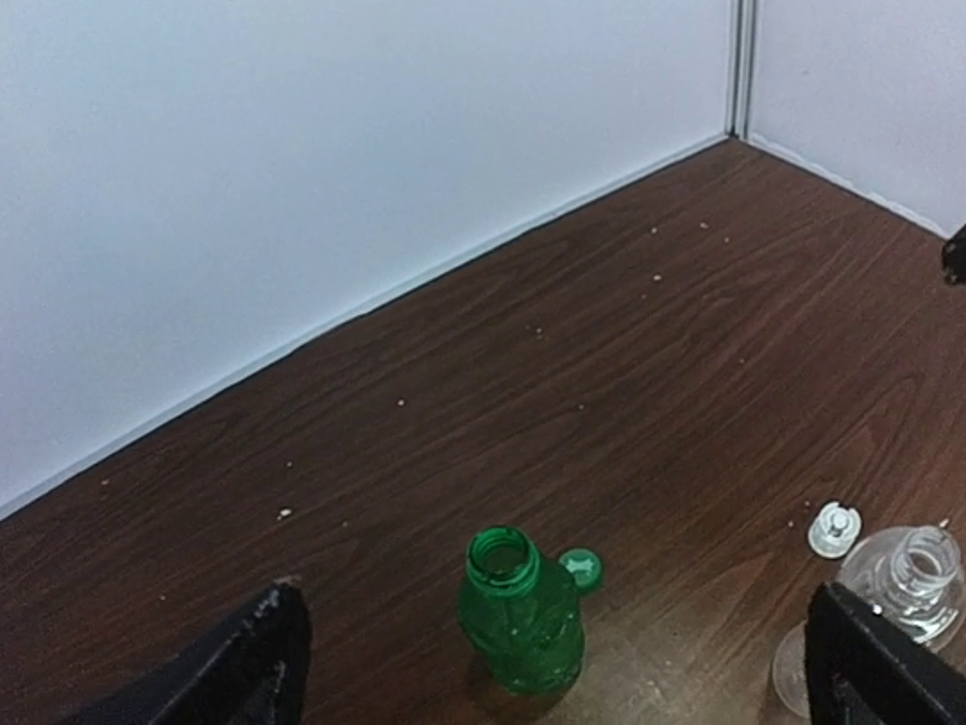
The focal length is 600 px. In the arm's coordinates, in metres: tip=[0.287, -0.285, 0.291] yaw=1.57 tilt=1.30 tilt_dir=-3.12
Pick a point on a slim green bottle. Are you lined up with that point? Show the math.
Slim green bottle: at (521, 622)
Where the gripper would land if lowered vertically: below the image
Offset right in the image ~ -0.028 m
Offset up in the image ~ 0.062 m
Image right, in the arm's axes = (cos(yaw), sin(yaw)) = (cos(1.57), sin(1.57)) = (0.001, 1.000)
Image up, in the arm's axes = (-sin(yaw), cos(yaw)) = (-1.000, 0.001)
Move = offset right * image right + offset up * image up = -0.028 * (0.001, 1.000) + 0.062 * (-1.000, 0.001) = (-0.062, -0.028) m
New position = tip + move = (0.287, -0.285) + (-0.062, -0.028) = (0.225, -0.313) m
Length of the move = sqrt((-0.062)**2 + (-0.028)**2) = 0.068 m
Lined up (within 0.02 m)? 0.068 >= 0.02, so no
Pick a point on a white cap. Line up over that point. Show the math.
White cap: at (834, 528)
Where the gripper would land if lowered vertically: below the image
Offset right in the image ~ 0.169 m
Offset up in the image ~ 0.147 m
Image right, in the arm's axes = (cos(yaw), sin(yaw)) = (cos(1.57), sin(1.57)) = (0.001, 1.000)
Image up, in the arm's axes = (-sin(yaw), cos(yaw)) = (-1.000, 0.001)
Move = offset right * image right + offset up * image up = 0.169 * (0.001, 1.000) + 0.147 * (-1.000, 0.001) = (-0.147, 0.169) m
New position = tip + move = (0.287, -0.285) + (-0.147, 0.169) = (0.140, -0.116) m
Length of the move = sqrt((-0.147)**2 + 0.169**2) = 0.224 m
Lined up already (within 0.02 m)? 0.224 >= 0.02, so no
